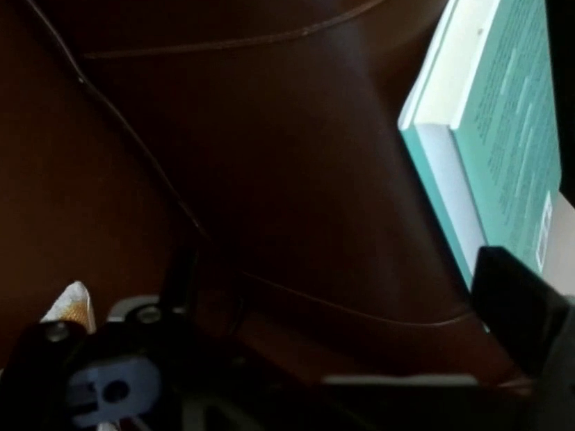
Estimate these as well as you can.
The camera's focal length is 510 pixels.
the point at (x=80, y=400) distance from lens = 4.1 inches
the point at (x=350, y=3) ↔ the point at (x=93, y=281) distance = 9.3 inches
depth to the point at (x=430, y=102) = 9.3 inches
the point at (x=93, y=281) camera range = 13.3 inches
